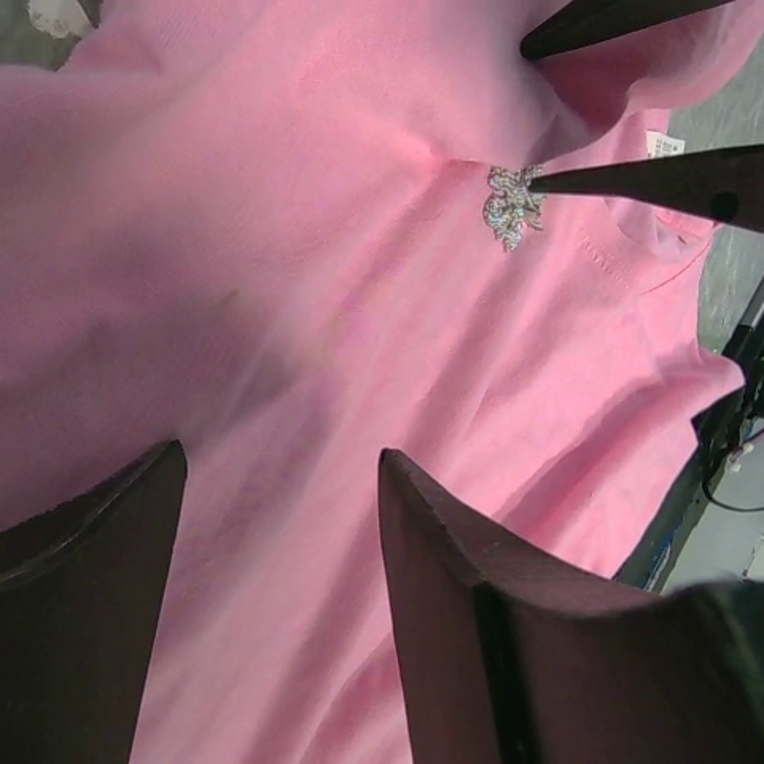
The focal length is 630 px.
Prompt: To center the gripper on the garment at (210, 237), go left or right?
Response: left

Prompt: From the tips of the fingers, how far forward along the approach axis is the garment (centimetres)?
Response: 3.5

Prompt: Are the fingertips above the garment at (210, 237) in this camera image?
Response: no

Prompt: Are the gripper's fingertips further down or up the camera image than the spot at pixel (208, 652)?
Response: up

